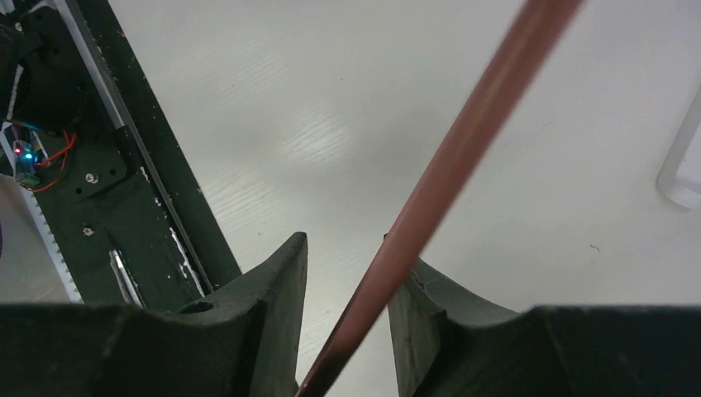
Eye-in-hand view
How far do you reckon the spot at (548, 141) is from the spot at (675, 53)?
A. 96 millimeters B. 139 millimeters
B.
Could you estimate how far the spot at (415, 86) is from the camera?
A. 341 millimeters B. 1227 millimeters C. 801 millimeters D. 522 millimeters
A.
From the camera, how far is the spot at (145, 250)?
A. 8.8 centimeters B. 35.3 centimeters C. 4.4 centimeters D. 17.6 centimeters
B.
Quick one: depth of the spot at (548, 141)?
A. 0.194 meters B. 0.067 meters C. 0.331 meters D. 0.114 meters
C.
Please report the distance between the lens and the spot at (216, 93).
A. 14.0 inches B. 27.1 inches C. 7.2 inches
A.
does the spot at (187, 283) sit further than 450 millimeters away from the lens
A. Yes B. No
B.
